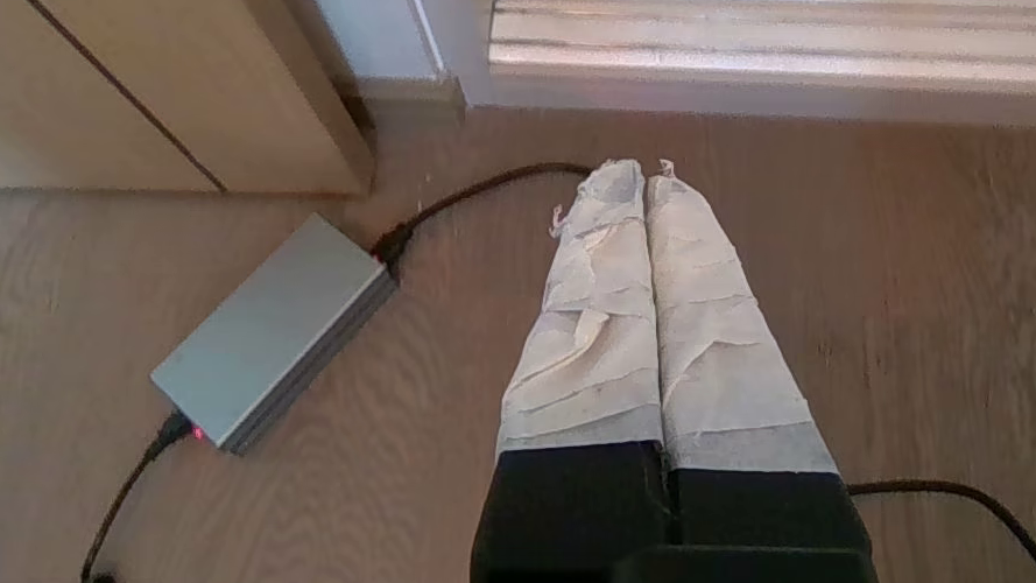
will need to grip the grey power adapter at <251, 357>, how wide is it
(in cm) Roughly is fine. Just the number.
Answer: 11
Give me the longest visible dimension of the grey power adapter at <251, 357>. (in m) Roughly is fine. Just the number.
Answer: 0.21
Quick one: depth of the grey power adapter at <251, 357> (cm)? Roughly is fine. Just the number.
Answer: 69
